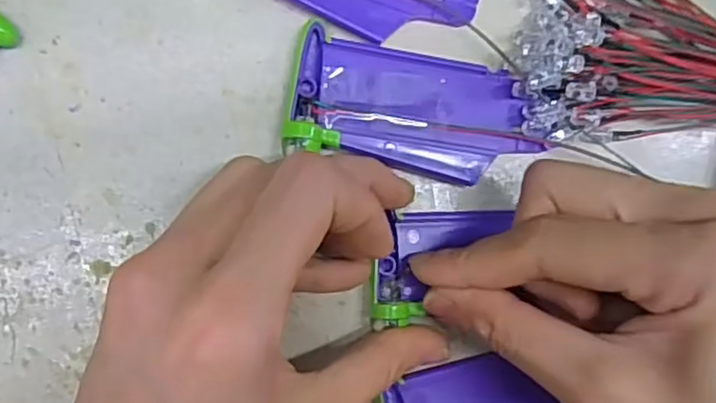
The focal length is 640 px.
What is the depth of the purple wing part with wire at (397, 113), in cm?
20.5
